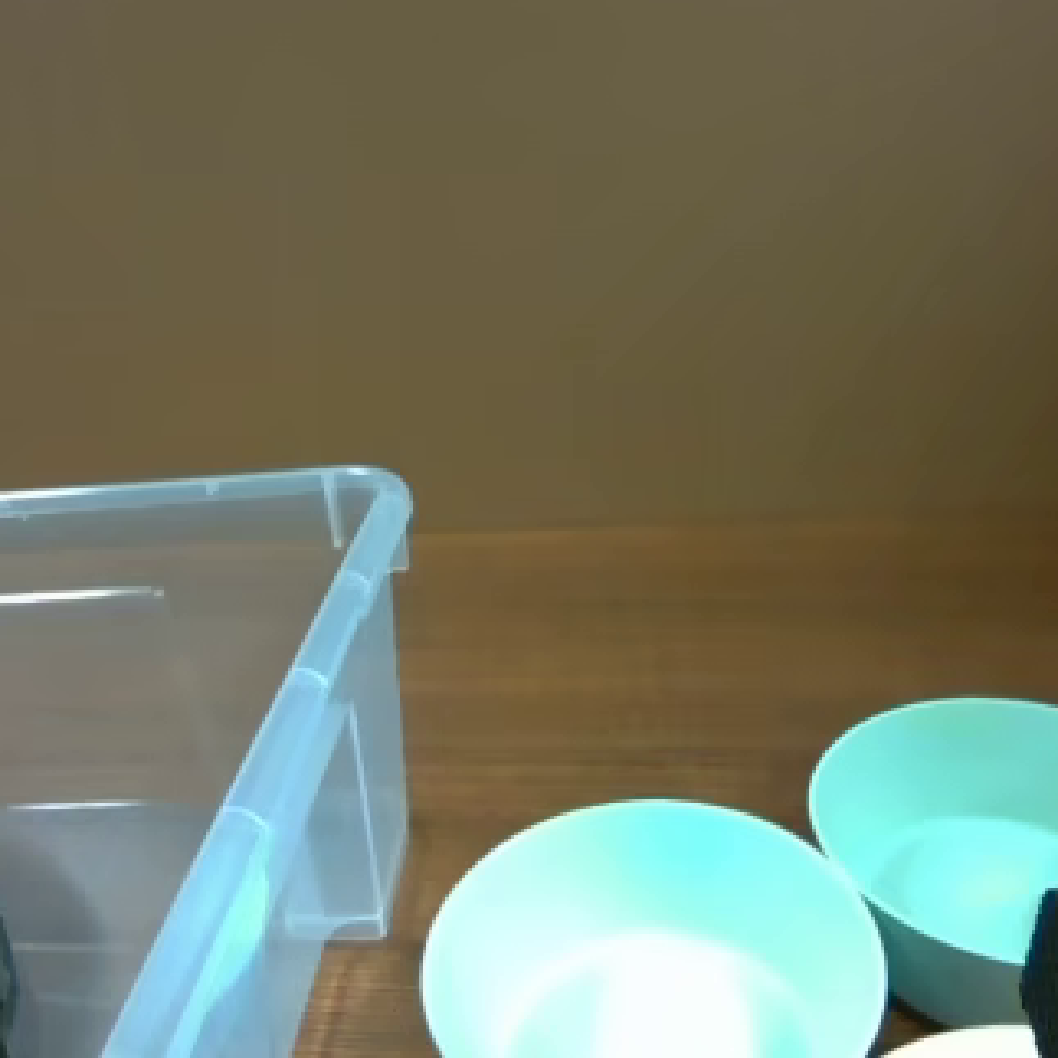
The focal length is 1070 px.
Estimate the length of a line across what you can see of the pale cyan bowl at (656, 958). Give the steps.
True size ~ 11.7 cm
Edges: (424, 971), (882, 971)
Size in the image = 882 - 424 = 458 px
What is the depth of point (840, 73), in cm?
52.0
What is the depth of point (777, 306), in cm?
57.2
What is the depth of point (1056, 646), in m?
0.475
